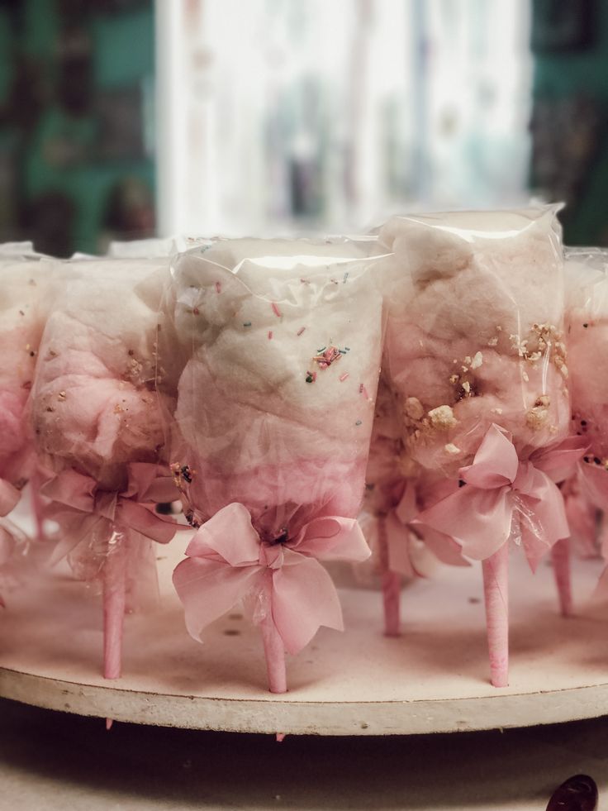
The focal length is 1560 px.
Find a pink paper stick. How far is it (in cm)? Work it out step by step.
Position in the image: (498, 613)
Opposite edges: (500, 686), (503, 544)
Size in pixels = sqrt((503 - 500)**2 + (686 - 544)**2) = 142 px
Real size ~ 7.4 cm
Distance from the camera = focal length * real size / size in pixels = 1560 * 7.4 / 142 = 81.3 cm
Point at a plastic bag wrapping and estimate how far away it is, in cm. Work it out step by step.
Position in the image: (275, 405)
Opposite edges: (285, 240), (285, 643)
Size in pixels = 643 - 240 = 403 px
Real size ~ 19.5 cm
Distance from the camera = focal length * real size / size in pixels = 1560 * 19.5 / 403 = 75.5 cm
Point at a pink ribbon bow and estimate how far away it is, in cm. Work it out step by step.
Position in the image: (266, 574)
Opposite edges: (173, 575), (368, 555)
Size in pixels = sqrt((368 - 173)**2 + (575 - 555)**2) = 196 px
Real size ~ 9.8 cm
Distance from the camera = focal length * real size / size in pixels = 1560 * 9.8 / 196 = 78.0 cm
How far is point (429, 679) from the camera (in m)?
0.824
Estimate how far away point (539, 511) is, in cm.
82.4
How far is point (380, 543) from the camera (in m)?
0.932
